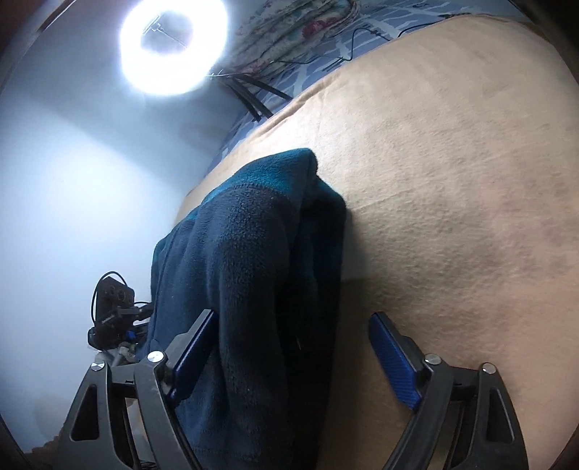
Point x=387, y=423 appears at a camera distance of 81 mm.
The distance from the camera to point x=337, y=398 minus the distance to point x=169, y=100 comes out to -542 mm.
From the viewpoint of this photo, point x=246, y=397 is 81 mm away.
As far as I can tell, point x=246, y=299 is 92 mm from the camera.
